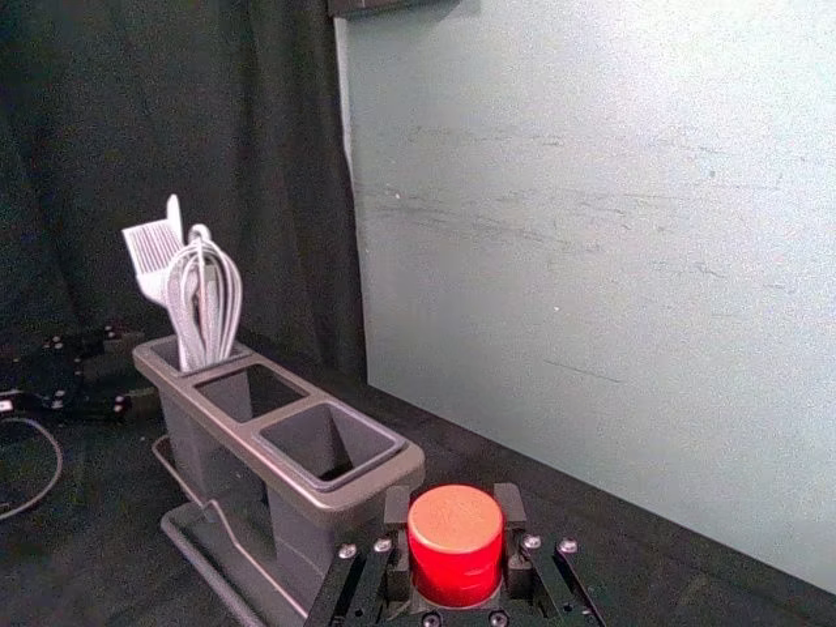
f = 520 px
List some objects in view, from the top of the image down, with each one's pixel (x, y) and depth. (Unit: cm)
1. white whisk: [203, 285], 33.0 cm
2. gray utensil holder: [242, 426], 26.6 cm

